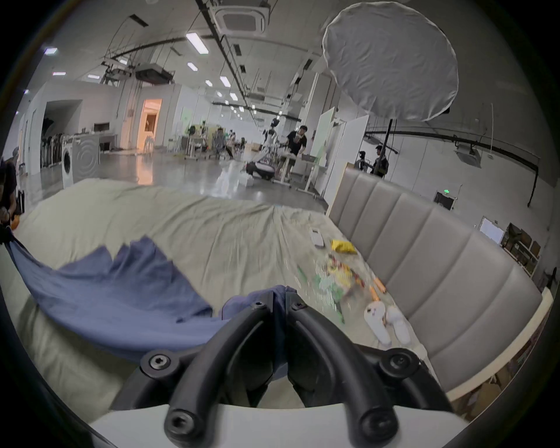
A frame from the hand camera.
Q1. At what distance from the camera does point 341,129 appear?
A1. 302cm

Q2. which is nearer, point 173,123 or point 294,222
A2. point 294,222

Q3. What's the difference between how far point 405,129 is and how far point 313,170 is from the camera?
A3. 116cm

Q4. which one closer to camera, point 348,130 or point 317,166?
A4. point 348,130

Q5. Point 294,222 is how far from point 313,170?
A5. 352cm

